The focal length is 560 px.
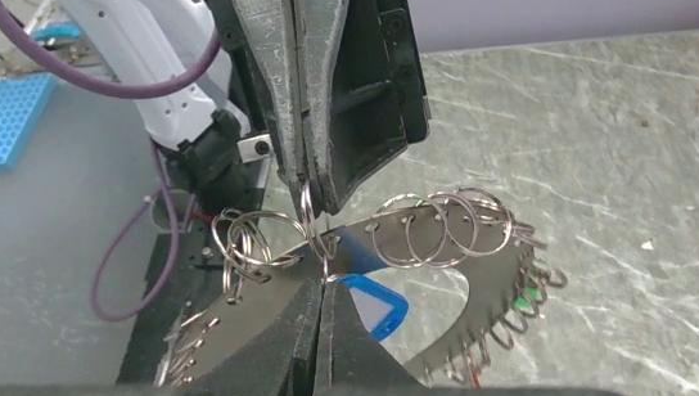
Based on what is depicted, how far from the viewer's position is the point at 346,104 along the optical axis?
7.64 inches

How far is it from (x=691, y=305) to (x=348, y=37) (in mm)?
489

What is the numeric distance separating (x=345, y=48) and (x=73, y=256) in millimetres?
628

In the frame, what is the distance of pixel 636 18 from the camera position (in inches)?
30.97

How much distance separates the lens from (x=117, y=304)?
64.9 cm

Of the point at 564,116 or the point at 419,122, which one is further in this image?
the point at 564,116

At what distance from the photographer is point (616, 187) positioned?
0.62 metres

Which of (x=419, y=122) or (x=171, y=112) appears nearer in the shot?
(x=419, y=122)

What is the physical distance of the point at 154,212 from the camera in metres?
0.72

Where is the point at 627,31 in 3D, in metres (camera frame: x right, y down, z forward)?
(0.397, -0.237, 0.805)

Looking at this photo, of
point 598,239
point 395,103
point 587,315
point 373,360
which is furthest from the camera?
point 598,239

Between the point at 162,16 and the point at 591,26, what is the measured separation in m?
0.65

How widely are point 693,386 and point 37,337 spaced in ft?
2.26

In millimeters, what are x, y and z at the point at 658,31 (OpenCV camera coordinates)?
(436, -234, 796)

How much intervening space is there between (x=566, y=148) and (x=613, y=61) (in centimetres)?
16.4

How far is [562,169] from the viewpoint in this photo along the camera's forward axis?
65.1 centimetres

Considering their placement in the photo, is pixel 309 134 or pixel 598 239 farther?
pixel 598 239

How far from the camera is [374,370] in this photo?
84mm

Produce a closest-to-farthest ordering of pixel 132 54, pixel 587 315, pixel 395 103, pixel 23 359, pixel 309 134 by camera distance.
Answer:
pixel 309 134 → pixel 395 103 → pixel 132 54 → pixel 587 315 → pixel 23 359

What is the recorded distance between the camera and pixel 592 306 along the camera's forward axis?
1.791 ft

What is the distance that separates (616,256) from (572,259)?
4.3 centimetres

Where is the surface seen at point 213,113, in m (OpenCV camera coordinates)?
(-0.142, -0.088, 0.588)

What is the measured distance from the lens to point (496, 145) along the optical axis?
2.261 ft
